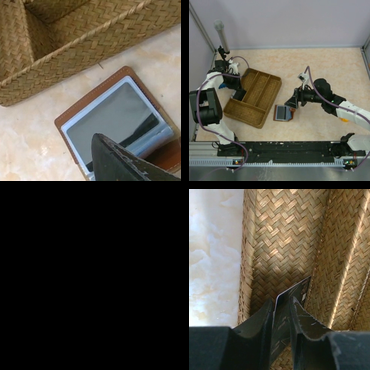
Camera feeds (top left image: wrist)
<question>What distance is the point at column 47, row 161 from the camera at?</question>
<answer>13.1 inches</answer>
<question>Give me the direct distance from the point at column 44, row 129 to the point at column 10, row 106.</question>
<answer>2.6 inches</answer>
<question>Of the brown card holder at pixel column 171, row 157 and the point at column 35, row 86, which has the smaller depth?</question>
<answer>the brown card holder at pixel column 171, row 157</answer>
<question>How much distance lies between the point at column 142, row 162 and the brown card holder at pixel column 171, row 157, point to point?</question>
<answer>6.6 inches</answer>
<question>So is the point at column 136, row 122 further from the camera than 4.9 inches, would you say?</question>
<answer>yes</answer>
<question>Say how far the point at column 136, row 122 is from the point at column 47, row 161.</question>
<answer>4.5 inches</answer>
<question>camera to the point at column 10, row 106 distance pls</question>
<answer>14.8 inches</answer>
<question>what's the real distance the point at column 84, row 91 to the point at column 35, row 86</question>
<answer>2.3 inches</answer>
